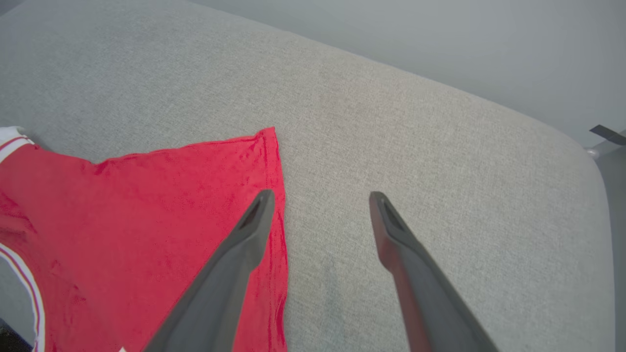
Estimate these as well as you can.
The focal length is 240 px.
the surface at 127,330 / the surface at 451,190 distance: 350 millimeters.
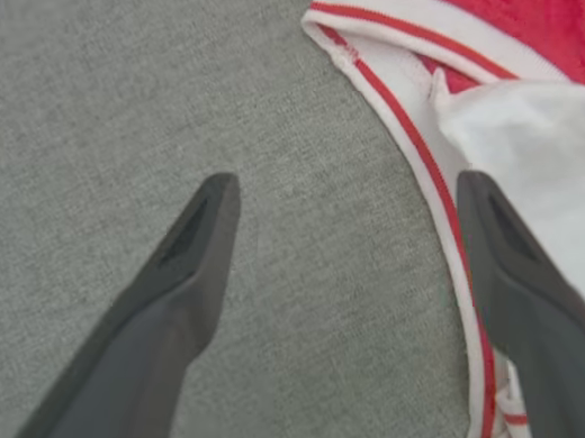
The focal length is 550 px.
the surface at 496,257 / the surface at 353,167 distance: 107 millimeters.
